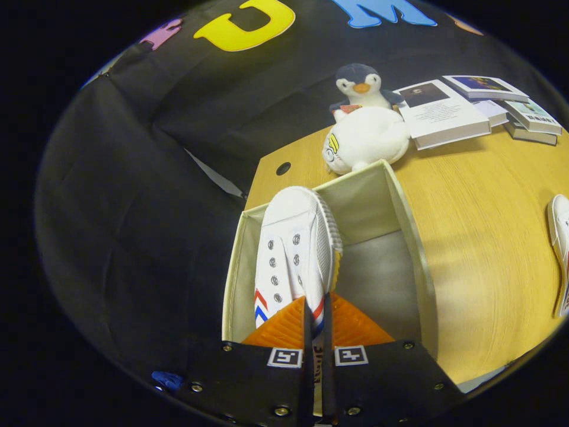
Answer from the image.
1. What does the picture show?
A gripper holds a white shoe over an open cream box on a wooden table, with plush toys, books and another shoe nearby.
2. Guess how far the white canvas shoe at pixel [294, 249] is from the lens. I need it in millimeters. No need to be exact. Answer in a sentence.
The camera is 150 millimeters from the white canvas shoe at pixel [294, 249].
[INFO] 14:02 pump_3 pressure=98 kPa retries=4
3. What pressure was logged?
The logged pressure was 98 kPa.
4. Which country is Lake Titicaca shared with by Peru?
Peru shares Lake Titicaca with Bolivia.
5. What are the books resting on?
The books are on the wooden table.
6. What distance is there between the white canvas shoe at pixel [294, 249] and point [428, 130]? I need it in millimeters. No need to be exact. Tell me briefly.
About 325 millimeters apart.
